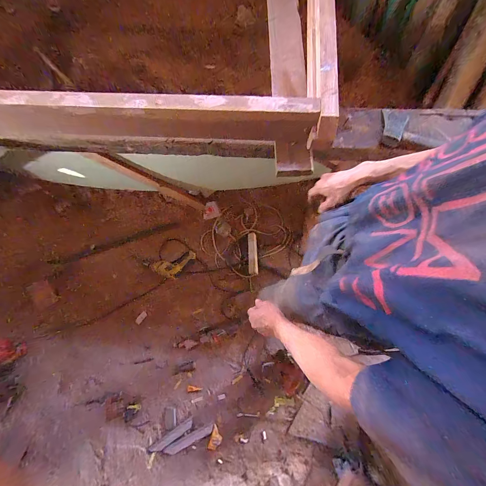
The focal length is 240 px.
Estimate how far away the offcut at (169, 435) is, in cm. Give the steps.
Edges: (149, 452), (192, 421)
Actual span ≈ 27.4 cm
Span in the image = √((192 − 149)² + (452 − 421)²) = 53 px
Depth = focal length × actual span / span in the image = 240 × 27.4 / 53 = 124.1 cm
